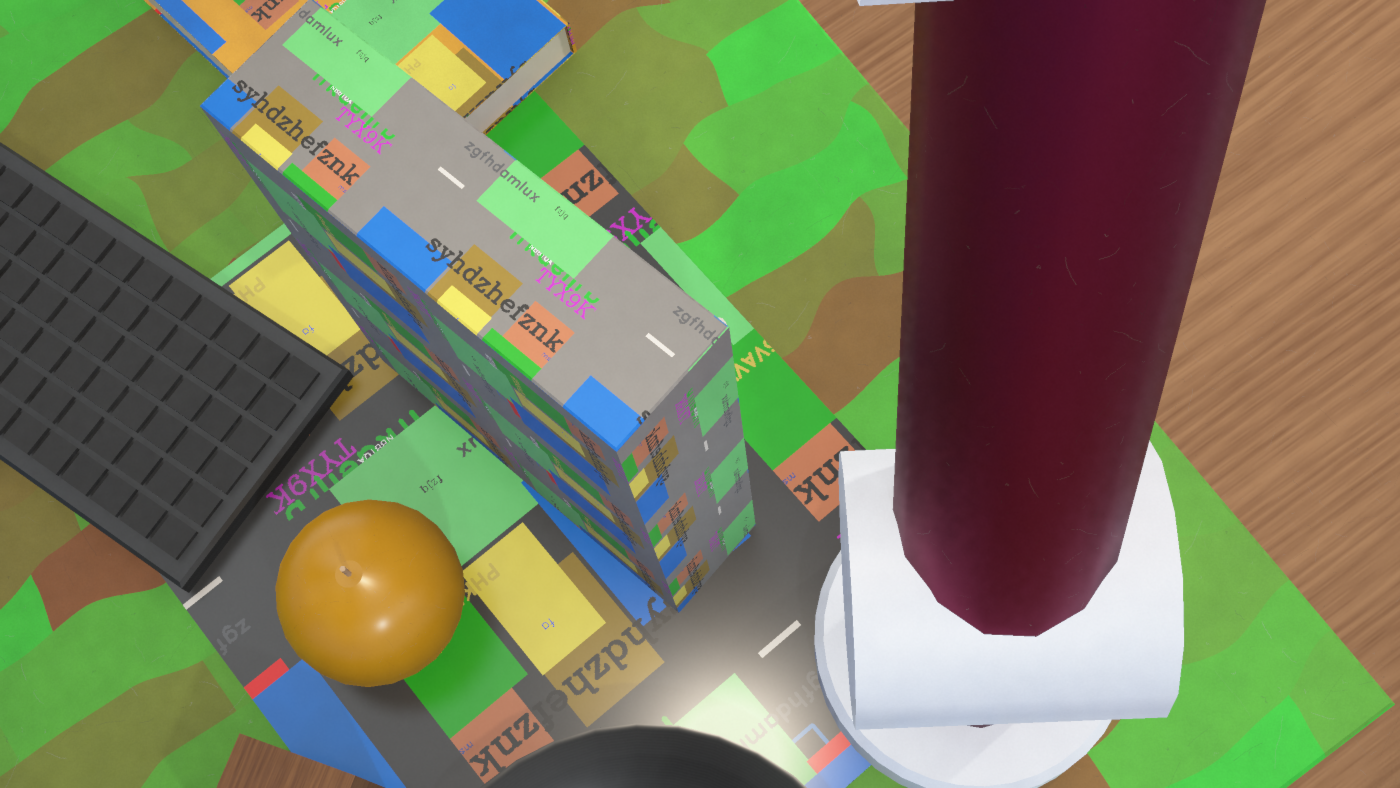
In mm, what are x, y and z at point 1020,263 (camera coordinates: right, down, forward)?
(81, -33, 427)

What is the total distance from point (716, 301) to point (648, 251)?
44 mm

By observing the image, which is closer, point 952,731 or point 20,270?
point 952,731

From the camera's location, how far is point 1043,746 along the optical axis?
723mm

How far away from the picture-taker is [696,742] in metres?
0.746

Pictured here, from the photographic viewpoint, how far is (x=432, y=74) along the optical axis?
2.802 feet

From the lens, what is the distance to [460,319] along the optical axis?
55.4 cm

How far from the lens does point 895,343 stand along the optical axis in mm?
825

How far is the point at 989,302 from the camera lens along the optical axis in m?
0.445

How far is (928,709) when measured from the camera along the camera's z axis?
60.7cm

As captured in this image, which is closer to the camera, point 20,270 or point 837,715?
point 837,715

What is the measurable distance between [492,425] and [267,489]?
0.157 m

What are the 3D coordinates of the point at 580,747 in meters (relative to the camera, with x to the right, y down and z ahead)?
(-0.053, 0.157, 0.749)

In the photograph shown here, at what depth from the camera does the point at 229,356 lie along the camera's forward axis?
828 mm

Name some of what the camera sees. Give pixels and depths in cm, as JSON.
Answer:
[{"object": "box", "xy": [500, 300], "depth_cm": 55.5}]

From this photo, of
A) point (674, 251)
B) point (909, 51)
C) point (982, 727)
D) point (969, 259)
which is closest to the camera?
point (969, 259)

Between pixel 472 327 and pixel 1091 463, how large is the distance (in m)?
0.203

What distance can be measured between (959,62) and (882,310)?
17.46 inches
